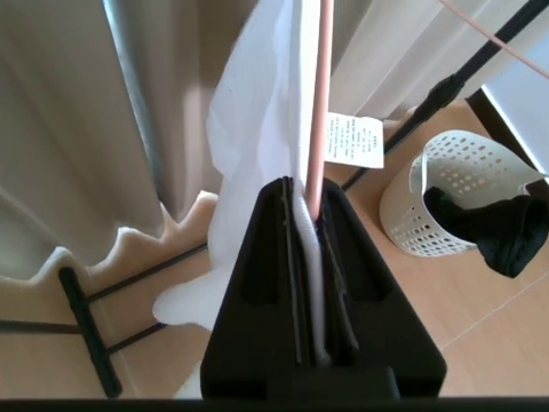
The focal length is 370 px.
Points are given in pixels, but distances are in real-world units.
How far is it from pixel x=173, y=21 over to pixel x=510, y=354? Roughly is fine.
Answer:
around 149 centimetres
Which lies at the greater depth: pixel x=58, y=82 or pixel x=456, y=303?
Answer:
pixel x=456, y=303
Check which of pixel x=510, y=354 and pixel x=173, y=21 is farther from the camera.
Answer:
pixel x=510, y=354
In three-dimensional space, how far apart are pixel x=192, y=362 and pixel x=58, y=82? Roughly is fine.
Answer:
around 85 centimetres
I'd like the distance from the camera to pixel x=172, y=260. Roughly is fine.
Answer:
around 120 centimetres
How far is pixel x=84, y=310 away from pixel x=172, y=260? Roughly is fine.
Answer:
around 29 centimetres
